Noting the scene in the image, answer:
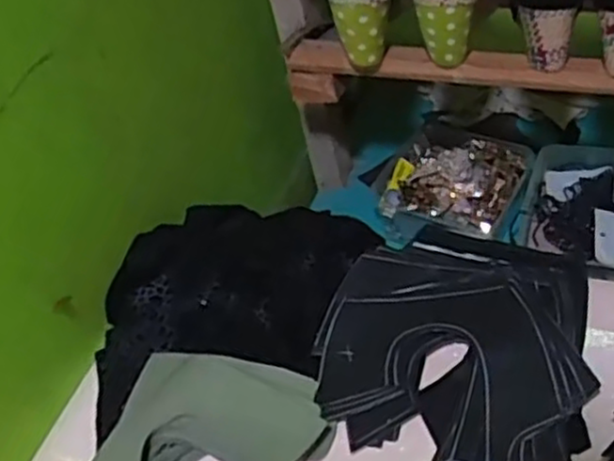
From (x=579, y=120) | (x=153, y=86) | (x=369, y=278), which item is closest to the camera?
(x=369, y=278)

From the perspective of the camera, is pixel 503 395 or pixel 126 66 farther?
pixel 126 66

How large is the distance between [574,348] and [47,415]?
41.7cm

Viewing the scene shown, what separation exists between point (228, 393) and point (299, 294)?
0.096 metres

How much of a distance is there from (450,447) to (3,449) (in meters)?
0.329

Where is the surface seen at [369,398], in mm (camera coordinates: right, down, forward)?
(51, 131, 584)

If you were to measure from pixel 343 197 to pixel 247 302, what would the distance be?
362mm

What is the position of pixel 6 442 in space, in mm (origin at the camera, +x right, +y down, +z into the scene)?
(-213, 155, 612)

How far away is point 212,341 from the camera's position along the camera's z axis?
2.093ft

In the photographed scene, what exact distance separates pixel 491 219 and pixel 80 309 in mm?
428

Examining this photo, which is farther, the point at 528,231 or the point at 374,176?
the point at 374,176

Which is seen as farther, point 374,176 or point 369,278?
point 374,176

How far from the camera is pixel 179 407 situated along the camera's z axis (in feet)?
1.935

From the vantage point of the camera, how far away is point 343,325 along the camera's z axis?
0.619 m

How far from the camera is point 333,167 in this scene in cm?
96.5

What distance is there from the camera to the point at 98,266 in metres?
0.672

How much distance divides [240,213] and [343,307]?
0.159m

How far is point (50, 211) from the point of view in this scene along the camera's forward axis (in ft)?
2.040

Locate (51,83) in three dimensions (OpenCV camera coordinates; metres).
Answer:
(-0.184, -0.110, 0.602)

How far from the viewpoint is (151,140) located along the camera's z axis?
2.381 feet

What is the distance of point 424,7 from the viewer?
0.669m

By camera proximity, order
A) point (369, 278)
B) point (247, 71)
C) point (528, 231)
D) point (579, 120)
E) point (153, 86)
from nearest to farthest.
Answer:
1. point (369, 278)
2. point (153, 86)
3. point (528, 231)
4. point (247, 71)
5. point (579, 120)

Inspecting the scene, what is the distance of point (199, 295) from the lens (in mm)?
656
